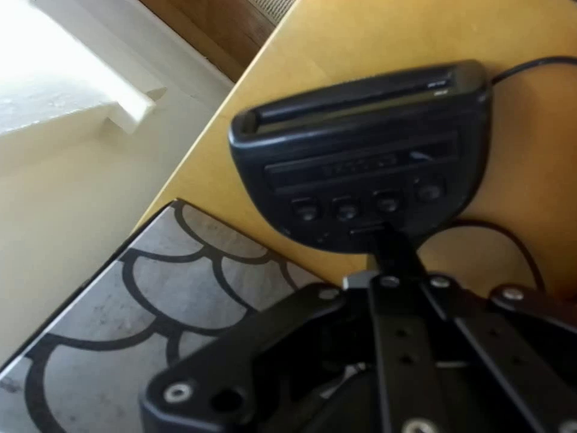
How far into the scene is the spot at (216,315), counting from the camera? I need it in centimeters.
15.9 centimetres.
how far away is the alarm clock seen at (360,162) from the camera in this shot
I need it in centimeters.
15.5 centimetres.
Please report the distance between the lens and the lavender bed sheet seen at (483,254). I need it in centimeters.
No lavender bed sheet in view, so I can't say.
